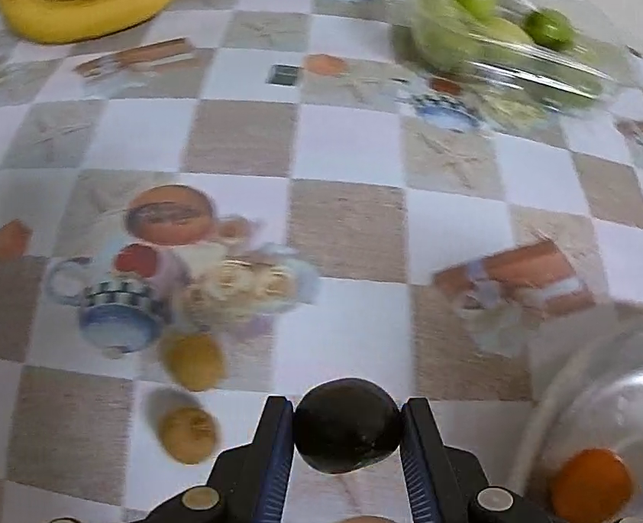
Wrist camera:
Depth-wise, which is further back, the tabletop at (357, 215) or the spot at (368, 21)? Probably the spot at (368, 21).
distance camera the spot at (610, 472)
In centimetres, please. I'd say 17.0cm.
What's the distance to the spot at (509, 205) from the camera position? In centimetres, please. Depth: 27.5cm.
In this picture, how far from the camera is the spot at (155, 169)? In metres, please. 0.266m.
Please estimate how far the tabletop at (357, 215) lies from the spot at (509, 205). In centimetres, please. That's roughly 9.9cm.
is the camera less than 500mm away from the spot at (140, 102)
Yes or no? yes
